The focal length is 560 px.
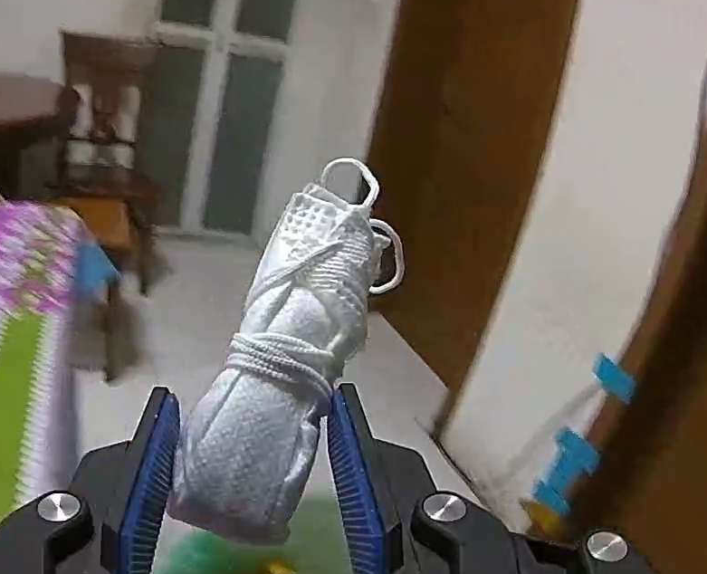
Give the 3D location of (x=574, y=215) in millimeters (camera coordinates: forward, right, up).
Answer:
(1248, 532, 160)

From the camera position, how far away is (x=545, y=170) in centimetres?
133.0

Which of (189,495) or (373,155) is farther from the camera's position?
(373,155)

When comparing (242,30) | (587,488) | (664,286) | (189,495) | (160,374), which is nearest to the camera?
(189,495)

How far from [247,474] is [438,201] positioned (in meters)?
2.013

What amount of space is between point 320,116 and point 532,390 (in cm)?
169.3

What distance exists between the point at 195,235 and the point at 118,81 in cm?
89.3

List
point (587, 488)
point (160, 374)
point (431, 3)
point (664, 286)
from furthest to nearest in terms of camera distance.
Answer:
point (431, 3), point (160, 374), point (587, 488), point (664, 286)

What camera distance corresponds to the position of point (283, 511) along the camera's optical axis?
0.370ft

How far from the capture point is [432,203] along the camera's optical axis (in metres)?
2.096

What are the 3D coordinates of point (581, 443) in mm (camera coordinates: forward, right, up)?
(1163, 531, -353)

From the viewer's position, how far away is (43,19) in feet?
6.066

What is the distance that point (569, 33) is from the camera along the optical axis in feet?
4.157

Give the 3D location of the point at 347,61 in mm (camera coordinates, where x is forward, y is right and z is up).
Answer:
(2272, -4, 972)

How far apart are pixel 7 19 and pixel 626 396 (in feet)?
8.231

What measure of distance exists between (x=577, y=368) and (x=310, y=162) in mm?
1768

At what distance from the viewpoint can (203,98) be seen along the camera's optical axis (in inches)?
93.92

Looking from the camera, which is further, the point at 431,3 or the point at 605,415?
the point at 431,3

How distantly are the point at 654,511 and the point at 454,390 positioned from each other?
0.689 m

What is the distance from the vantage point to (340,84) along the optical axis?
2.336m

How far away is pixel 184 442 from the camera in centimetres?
11.2

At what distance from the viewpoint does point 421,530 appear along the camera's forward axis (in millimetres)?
83

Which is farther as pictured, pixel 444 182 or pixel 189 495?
pixel 444 182
